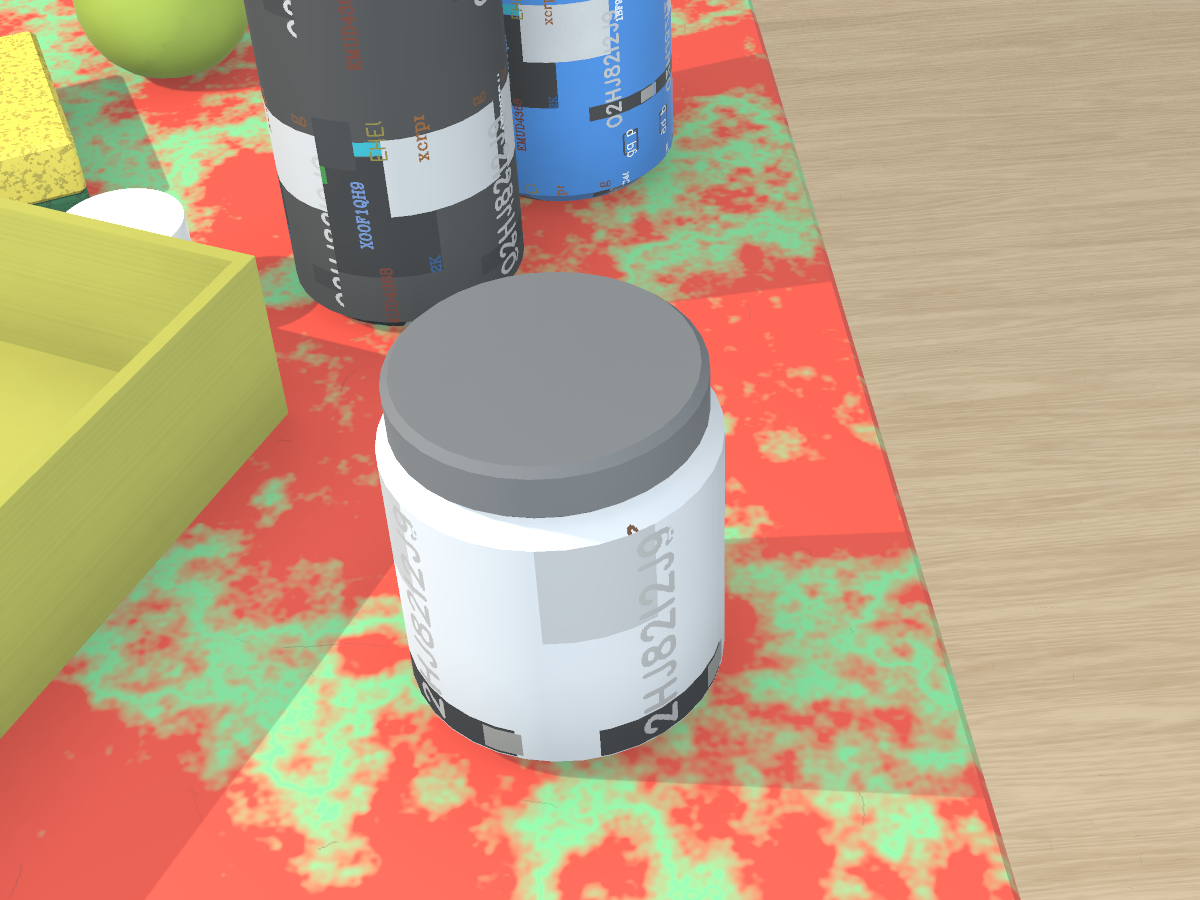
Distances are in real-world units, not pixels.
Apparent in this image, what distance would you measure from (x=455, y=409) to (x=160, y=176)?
314mm

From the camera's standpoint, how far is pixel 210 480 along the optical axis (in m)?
0.503

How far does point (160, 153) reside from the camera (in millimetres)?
659

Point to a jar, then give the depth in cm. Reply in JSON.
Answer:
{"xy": [556, 512], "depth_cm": 36.9}

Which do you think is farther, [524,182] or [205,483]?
[524,182]

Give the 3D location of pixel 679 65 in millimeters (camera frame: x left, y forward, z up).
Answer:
(-32, 693, 156)

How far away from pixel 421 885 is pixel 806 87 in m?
1.784

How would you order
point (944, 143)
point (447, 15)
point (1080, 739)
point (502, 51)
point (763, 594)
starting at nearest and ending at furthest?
point (763, 594)
point (447, 15)
point (502, 51)
point (1080, 739)
point (944, 143)

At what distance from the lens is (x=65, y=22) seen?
2.451 ft

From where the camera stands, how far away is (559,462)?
36.3cm

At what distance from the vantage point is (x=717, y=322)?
56.0cm

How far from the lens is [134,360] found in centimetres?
46.1

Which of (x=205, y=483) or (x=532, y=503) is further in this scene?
(x=205, y=483)

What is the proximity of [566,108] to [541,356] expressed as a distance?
22.0 centimetres

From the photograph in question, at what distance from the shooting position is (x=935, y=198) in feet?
6.158

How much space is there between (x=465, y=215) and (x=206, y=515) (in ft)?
0.410

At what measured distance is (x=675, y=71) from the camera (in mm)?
689

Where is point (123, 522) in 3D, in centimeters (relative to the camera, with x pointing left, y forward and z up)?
(13.0, 46.7, -2.0)
